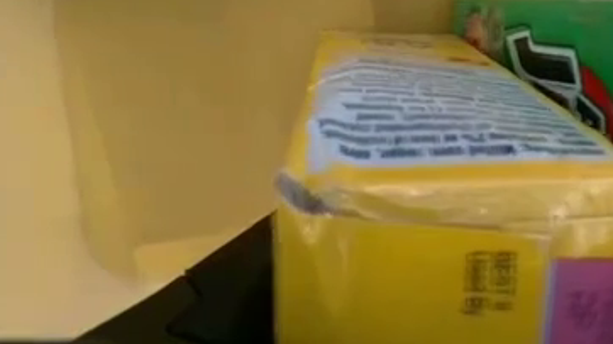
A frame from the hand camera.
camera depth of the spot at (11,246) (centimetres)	19.6
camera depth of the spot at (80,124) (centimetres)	18.2
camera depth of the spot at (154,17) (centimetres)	17.1
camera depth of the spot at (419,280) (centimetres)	6.0
